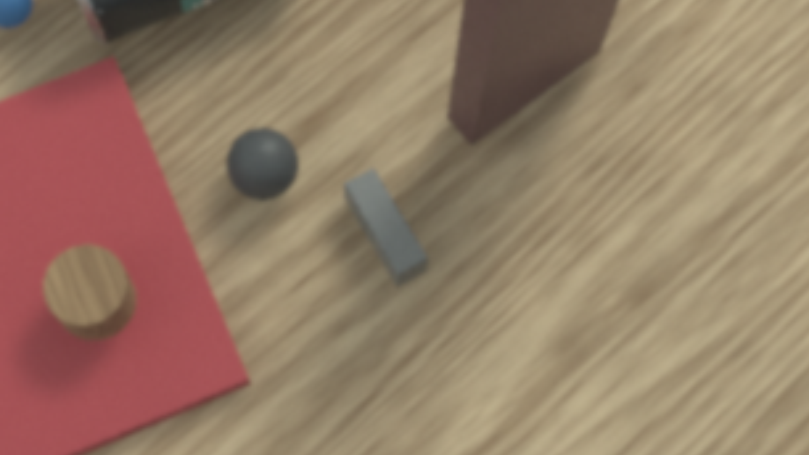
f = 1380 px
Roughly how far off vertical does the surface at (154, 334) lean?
90 degrees.
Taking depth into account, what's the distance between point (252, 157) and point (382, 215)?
70 mm.
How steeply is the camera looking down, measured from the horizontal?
71 degrees.
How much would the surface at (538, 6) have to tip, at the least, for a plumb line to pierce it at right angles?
90 degrees.
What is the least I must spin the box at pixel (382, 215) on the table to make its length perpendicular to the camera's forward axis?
60 degrees.
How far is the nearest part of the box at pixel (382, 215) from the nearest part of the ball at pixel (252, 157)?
24 mm.
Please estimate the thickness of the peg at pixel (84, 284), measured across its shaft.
40 mm.
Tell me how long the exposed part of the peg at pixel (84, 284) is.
30 mm.
